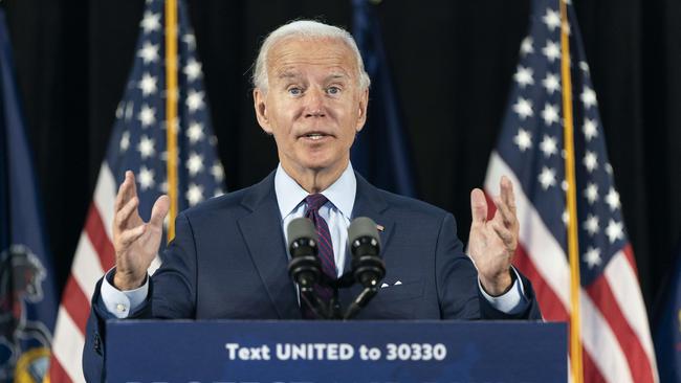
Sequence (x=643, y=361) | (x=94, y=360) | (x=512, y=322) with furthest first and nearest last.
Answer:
(x=643, y=361), (x=94, y=360), (x=512, y=322)

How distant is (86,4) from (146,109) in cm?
114

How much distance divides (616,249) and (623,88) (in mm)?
1089

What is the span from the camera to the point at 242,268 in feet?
16.6

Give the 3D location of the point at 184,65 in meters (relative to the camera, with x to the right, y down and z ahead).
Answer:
(-0.77, -0.62, 10.02)

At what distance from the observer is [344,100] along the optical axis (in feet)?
17.4

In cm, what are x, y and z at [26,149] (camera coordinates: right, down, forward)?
(-156, -21, 1008)

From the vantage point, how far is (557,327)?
3840mm

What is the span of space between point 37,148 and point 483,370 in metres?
7.00

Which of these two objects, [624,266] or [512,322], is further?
[624,266]

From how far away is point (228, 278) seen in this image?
198 inches

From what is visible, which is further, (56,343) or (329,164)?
(56,343)

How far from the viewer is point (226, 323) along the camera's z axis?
12.4 feet

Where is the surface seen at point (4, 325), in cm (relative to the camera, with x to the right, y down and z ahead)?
(-163, 65, 989)

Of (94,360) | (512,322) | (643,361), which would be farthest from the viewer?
(643,361)

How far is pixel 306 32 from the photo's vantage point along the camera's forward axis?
210 inches

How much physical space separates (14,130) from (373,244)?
622 centimetres

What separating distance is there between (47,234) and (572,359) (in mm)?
2699

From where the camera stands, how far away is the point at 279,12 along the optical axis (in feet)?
35.1

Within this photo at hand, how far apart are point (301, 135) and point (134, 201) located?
1.06m

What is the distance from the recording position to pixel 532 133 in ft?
32.9

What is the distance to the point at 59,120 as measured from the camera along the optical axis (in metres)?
10.6

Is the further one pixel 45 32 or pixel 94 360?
pixel 45 32
